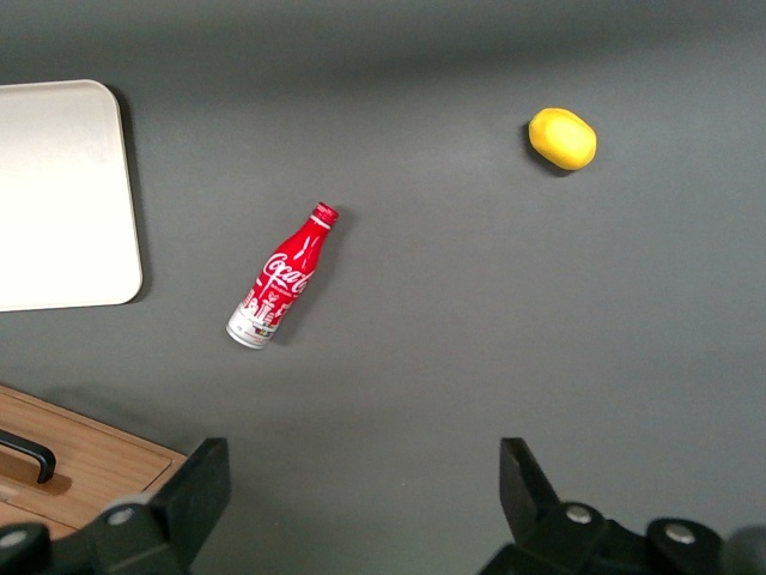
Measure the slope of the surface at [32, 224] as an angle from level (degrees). 0°
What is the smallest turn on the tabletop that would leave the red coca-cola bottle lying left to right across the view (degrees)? 54°
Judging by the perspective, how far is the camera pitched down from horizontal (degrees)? 82°
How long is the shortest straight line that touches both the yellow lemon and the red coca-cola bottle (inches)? 9.3 in
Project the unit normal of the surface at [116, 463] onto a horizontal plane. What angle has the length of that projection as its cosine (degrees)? 2°
